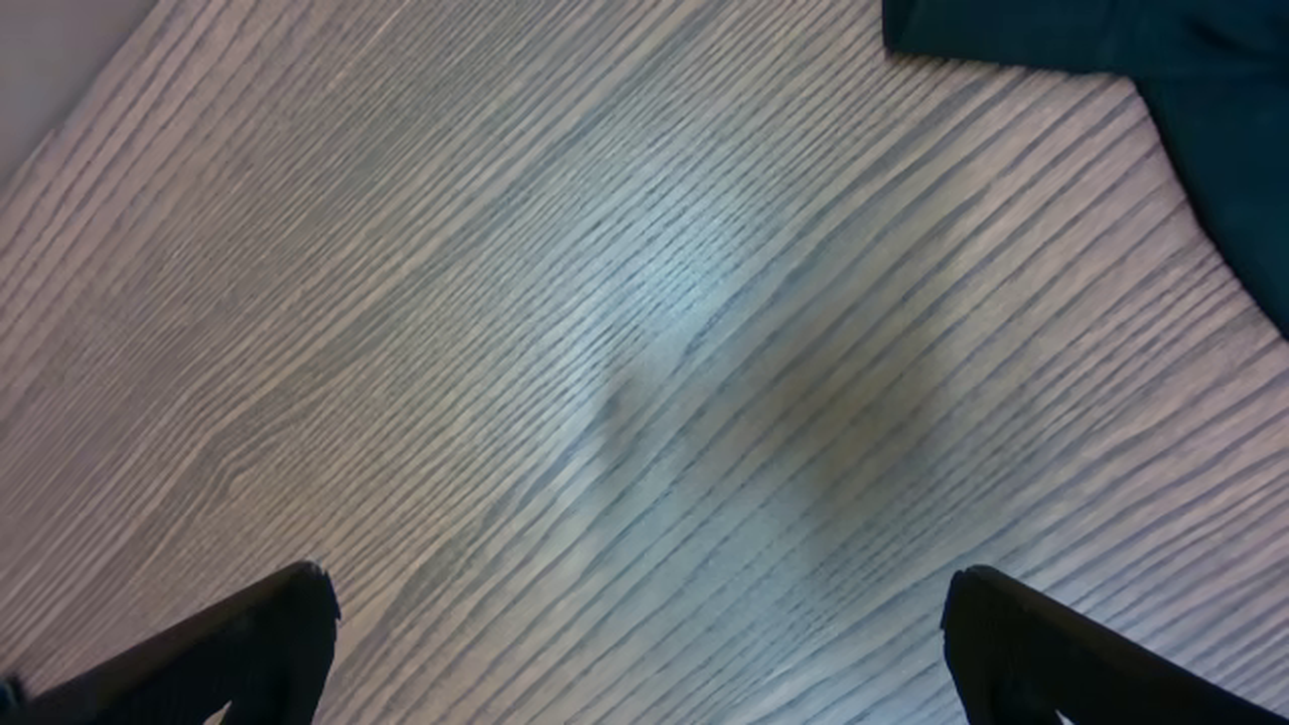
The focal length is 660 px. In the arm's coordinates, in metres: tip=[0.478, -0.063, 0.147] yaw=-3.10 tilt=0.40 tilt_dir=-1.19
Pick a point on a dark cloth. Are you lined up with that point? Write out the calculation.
Dark cloth: at (1201, 49)
Going straight down, the gripper lands at: (698, 430)
Offset right in the picture ≈ 0.161 m
Offset up in the picture ≈ 0.129 m
Picture right, in the arm's axes = (cos(yaw), sin(yaw)) = (cos(-3.10), sin(-3.10)) = (-0.999, -0.042)
Picture up, in the arm's axes = (-sin(yaw), cos(yaw)) = (0.042, -0.999)
Move = offset right × picture right + offset up × picture up = 0.161 × (-0.999, -0.042) + 0.129 × (0.042, -0.999) = (-0.155, -0.136) m
New position = tip + move = (0.478, -0.063) + (-0.155, -0.136) = (0.323, -0.199) m
Distance to move = √((-0.155)² + (-0.136)²) = 0.206 m
Lined up (within 0.02 m)? 0.206 ≥ 0.02, so no
